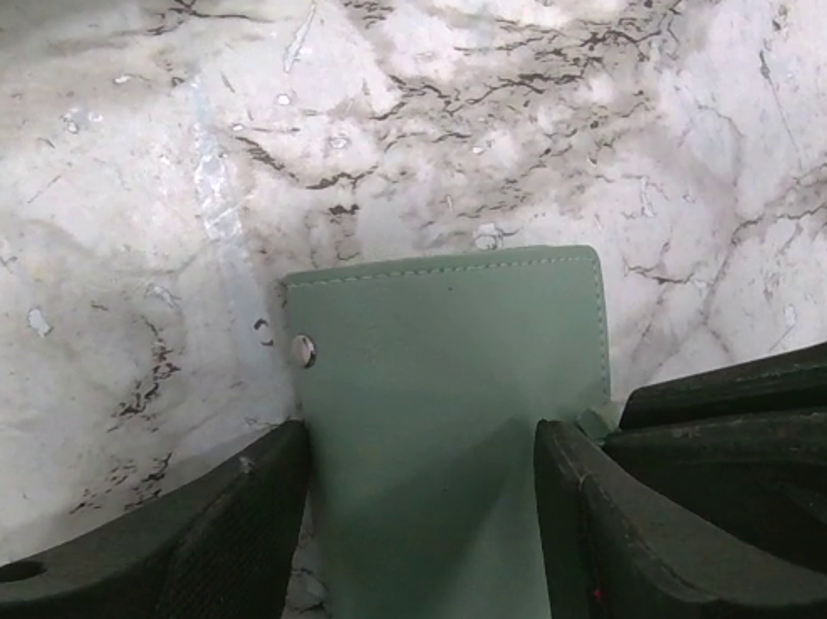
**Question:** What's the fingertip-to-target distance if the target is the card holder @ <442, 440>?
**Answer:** About 0.007 meters from the card holder @ <442, 440>.

